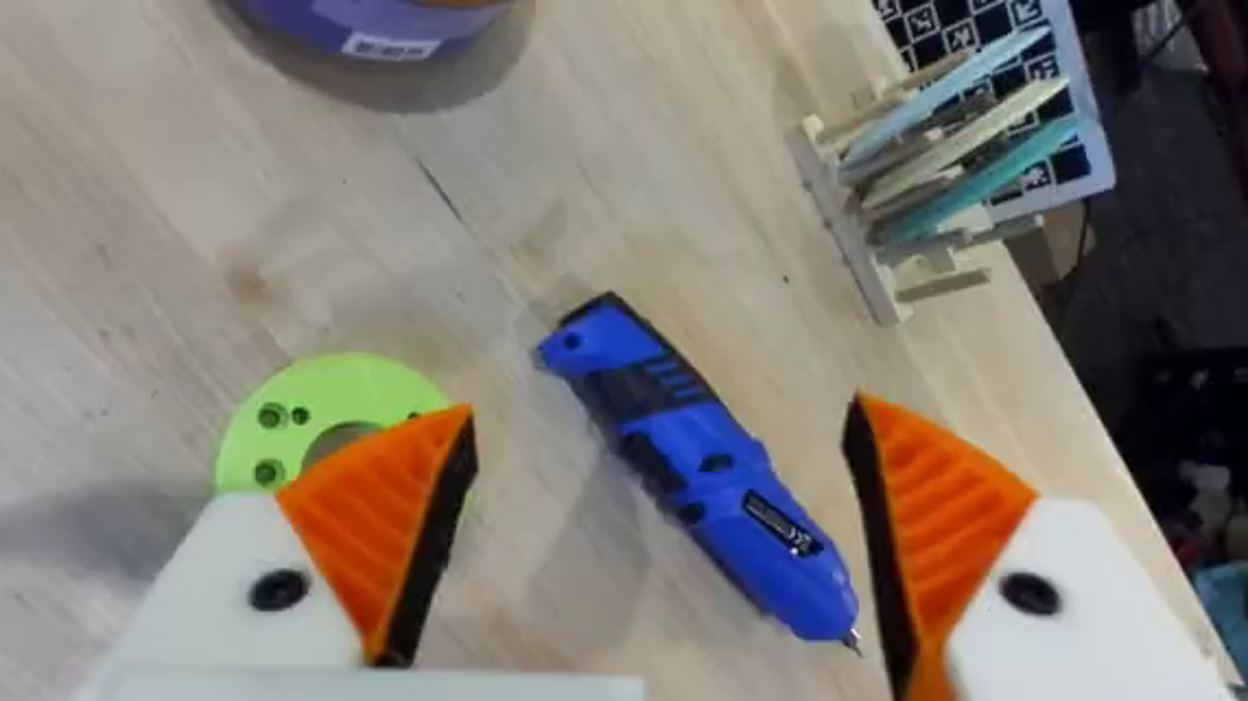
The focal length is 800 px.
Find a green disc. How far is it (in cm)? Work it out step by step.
Pixel: (339, 394)
Edge pixels: (217, 458), (404, 367)
Span in the image = √((404 - 217)² + (458 - 367)²) = 208 px
True span ≈ 6.9 cm
Depth = focal length × true span / span in the image = 800 × 6.9 / 208 = 26.5 cm
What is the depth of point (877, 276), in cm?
45.1
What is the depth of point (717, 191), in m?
0.415
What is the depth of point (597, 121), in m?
0.380
